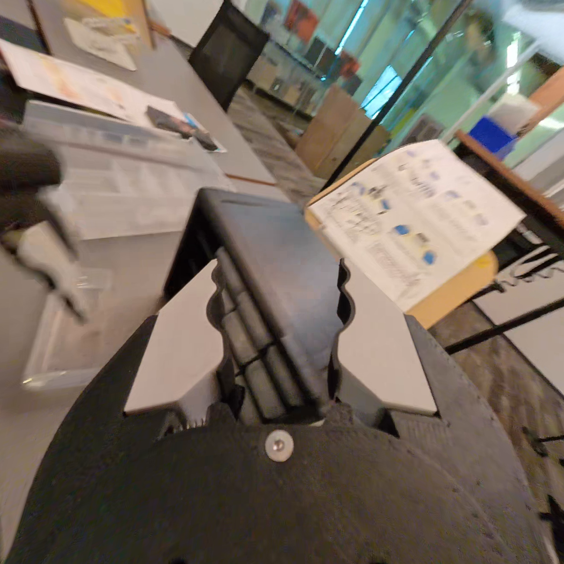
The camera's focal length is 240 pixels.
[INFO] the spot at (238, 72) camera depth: 127.0 cm
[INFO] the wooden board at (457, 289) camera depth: 43.6 cm
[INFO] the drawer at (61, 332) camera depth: 29.6 cm
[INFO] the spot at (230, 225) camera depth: 24.9 cm
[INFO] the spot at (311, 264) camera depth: 28.9 cm
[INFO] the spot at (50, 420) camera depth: 24.8 cm
